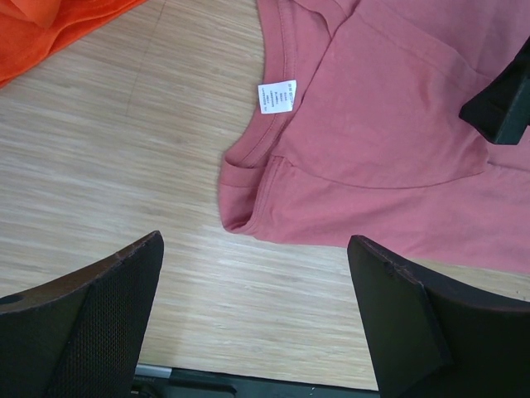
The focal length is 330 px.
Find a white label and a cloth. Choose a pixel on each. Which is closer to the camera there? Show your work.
White label: pixel (277, 95), depth ≈ 29.1 cm
Cloth: pixel (373, 157), depth ≈ 32.6 cm
Comparison: 29.1 < 32.6
Answer: white label
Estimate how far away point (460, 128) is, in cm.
33.6
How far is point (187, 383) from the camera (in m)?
0.330
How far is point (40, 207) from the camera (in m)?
0.282
